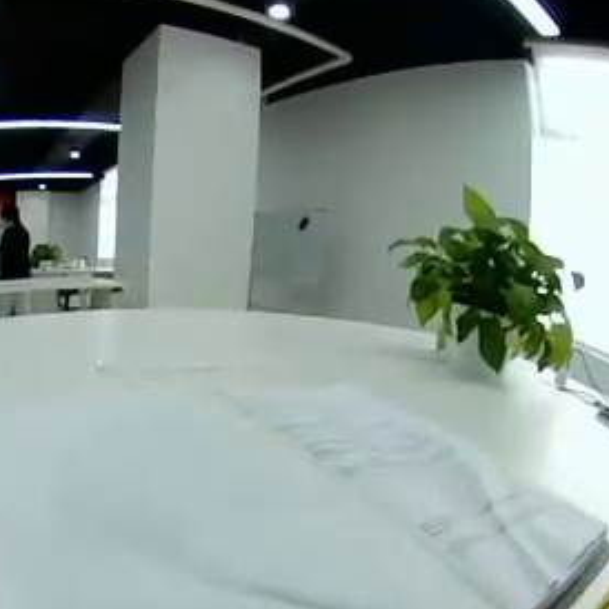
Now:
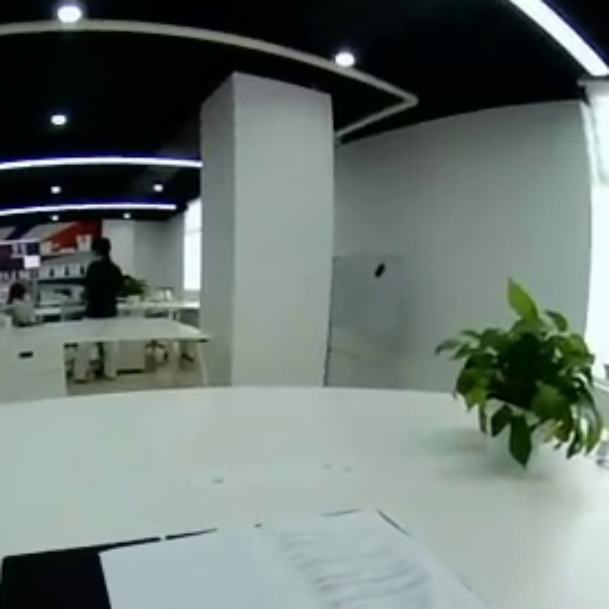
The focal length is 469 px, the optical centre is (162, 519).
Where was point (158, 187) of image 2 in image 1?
[75, 154]
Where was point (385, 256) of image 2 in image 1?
[310, 209]
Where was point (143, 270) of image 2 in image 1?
[57, 238]
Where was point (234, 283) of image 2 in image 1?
[151, 235]
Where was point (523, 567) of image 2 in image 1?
[545, 457]
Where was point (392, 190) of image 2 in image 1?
[319, 147]
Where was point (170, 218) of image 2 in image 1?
[85, 188]
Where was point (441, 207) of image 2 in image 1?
[370, 162]
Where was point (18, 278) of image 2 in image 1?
out of view
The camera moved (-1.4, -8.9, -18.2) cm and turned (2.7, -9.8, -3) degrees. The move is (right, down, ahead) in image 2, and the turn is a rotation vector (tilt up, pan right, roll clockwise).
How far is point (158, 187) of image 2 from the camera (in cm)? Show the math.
Match in image 1: (75, 154)
Lens distortion: too large to triangulate
Estimated depth ~ 553.7 cm
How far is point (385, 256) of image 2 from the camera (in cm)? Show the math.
Match in image 1: (310, 209)
Lens distortion: too large to triangulate
Estimated depth ~ 281.9 cm
